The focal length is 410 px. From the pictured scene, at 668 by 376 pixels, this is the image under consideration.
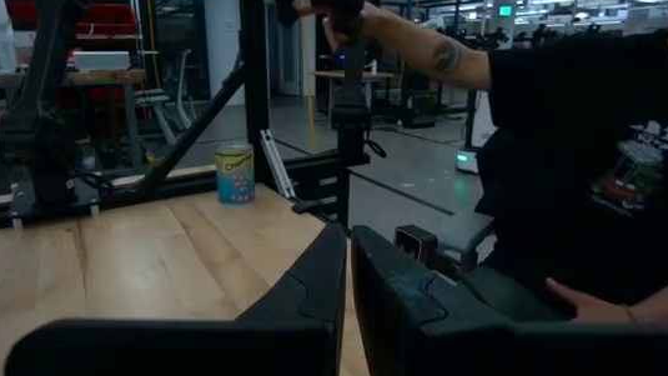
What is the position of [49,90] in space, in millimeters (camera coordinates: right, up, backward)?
(-442, 151, -601)

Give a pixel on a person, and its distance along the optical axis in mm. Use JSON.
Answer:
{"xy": [591, 136], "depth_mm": 552}

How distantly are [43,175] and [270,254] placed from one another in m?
0.401

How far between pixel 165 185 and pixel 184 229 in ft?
0.565

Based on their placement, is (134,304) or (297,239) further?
(297,239)

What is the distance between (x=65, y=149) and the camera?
0.618 metres

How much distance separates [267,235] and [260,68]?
324 mm

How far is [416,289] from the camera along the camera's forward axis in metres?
0.071

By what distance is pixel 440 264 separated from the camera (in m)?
0.451

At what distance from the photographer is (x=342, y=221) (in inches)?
36.21

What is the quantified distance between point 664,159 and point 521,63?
0.723 feet

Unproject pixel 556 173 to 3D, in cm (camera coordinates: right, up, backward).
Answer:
(31.6, 2.2, -58.4)

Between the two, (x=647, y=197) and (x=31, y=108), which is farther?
(x=31, y=108)

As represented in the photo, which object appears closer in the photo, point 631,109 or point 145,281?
point 145,281

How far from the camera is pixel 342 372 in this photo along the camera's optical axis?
1.102 feet

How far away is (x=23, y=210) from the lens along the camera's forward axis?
0.610m

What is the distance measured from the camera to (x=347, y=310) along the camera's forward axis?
0.418 meters

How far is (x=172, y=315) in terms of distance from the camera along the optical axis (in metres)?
0.406
